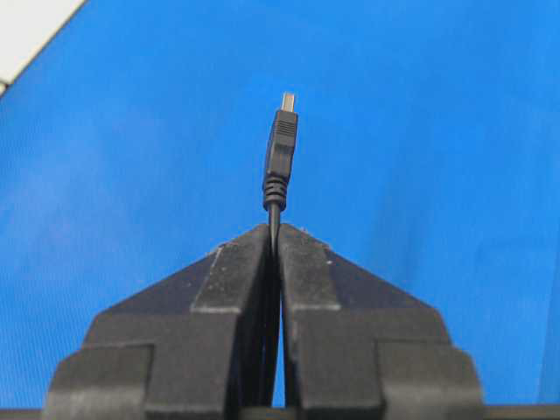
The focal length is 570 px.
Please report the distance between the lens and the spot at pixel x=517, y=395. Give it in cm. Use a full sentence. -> The z-distance from the camera to the spot at pixel x=517, y=395 is 22.4 cm.
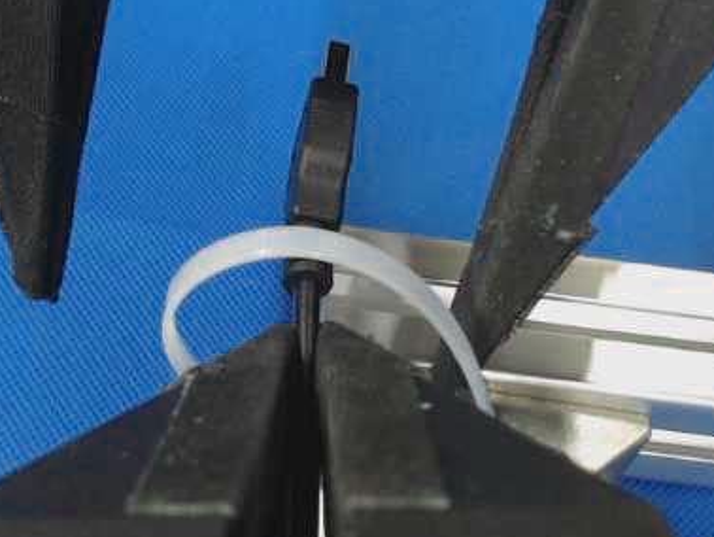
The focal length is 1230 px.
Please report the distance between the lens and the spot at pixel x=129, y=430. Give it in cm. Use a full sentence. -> The z-distance from the camera to the spot at pixel x=129, y=430 is 10.5 cm.
